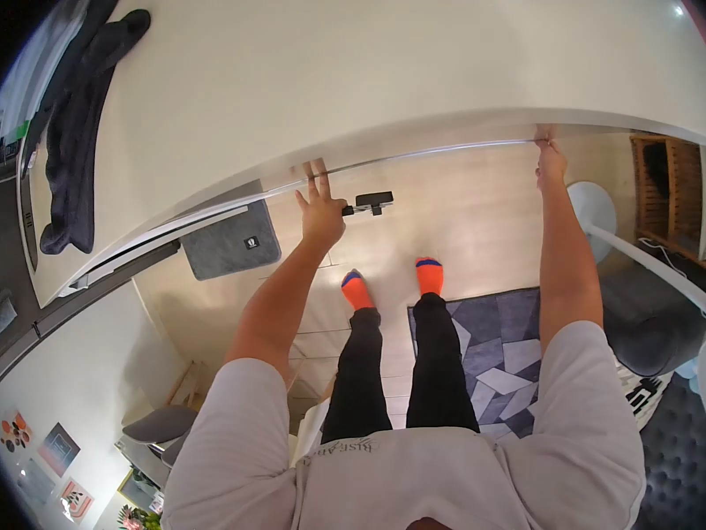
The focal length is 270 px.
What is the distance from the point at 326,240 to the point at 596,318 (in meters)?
0.42

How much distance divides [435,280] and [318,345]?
64.0cm

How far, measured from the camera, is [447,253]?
0.96 m

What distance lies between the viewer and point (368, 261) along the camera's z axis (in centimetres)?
103.6

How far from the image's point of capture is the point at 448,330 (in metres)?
0.77

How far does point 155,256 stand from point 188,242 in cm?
22.3

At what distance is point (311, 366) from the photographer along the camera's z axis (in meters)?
1.23

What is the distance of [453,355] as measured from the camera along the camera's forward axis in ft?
2.16

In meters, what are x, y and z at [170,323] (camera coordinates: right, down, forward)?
(-1.091, 0.327, 1.317)

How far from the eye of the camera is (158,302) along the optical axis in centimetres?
129.7

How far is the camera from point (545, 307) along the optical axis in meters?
0.28

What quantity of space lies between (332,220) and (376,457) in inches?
15.00

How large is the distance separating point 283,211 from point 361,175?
361 mm

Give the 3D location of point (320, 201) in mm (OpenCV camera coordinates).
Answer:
(-61, -118, 493)

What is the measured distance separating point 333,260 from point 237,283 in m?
0.51

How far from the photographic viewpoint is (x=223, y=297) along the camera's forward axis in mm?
1228

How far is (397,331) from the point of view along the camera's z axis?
42.26 inches

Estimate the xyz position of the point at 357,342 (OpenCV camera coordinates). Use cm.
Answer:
(1.2, 25.2, 85.8)
